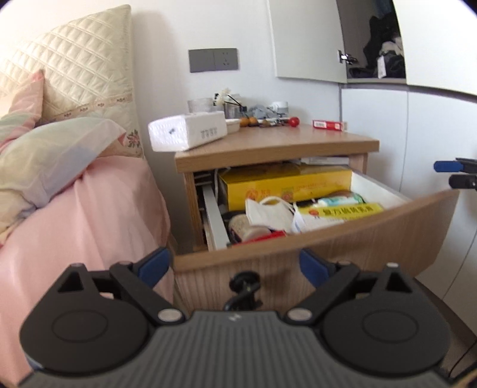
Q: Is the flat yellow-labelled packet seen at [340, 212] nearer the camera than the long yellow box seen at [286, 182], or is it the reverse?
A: flat yellow-labelled packet
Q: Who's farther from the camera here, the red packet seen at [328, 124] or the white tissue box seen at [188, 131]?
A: red packet
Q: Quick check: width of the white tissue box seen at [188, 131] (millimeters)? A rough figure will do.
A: 58
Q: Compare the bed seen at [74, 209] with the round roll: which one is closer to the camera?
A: bed
